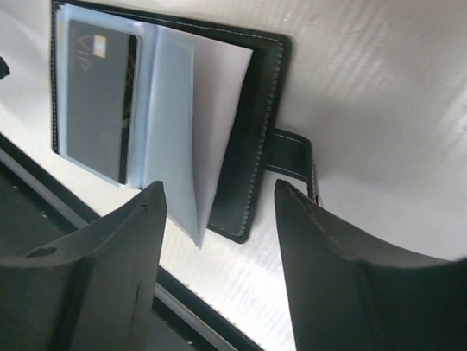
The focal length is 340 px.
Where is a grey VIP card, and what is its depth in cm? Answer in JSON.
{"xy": [103, 53], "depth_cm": 18.9}
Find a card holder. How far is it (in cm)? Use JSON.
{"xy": [255, 148], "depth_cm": 16.5}
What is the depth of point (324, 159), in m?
0.155
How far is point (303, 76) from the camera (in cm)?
15.0
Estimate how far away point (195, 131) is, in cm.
17.1
